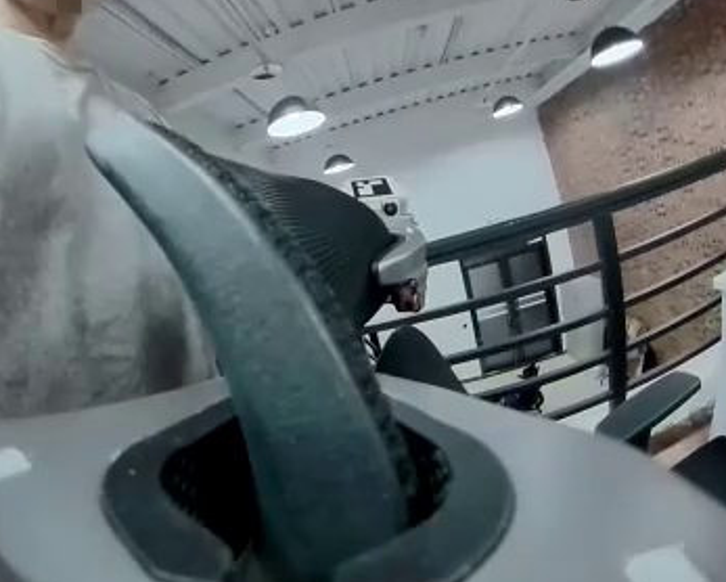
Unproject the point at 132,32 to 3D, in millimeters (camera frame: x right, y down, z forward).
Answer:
(-1706, -1866, 1475)

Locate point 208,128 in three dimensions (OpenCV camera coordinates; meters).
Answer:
(-1.983, -2.038, 3.397)

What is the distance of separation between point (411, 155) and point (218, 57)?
12.570 feet

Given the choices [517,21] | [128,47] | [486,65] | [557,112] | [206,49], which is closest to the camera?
[128,47]

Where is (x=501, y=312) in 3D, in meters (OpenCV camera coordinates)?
(2.955, 0.535, 6.780)

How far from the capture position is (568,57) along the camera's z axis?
3741mm

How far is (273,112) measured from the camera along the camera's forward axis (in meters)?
2.110

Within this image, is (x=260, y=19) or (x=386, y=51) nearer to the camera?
(x=260, y=19)

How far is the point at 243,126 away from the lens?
4.138m

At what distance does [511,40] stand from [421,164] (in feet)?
8.259

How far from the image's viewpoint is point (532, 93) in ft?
16.082

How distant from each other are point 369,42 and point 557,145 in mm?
4294

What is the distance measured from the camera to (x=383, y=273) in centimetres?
28.8

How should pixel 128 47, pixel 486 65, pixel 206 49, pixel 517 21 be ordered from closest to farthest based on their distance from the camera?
1. pixel 128 47
2. pixel 206 49
3. pixel 517 21
4. pixel 486 65

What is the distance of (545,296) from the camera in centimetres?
663.0

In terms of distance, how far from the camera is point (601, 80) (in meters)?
3.436

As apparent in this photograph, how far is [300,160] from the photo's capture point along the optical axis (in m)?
5.413

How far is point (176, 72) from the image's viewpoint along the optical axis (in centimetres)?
221.7

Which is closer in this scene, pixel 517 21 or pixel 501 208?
pixel 517 21

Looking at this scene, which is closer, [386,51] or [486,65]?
[386,51]

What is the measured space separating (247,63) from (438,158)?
3.918m

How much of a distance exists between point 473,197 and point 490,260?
61.48 inches

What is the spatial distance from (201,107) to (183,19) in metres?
1.663
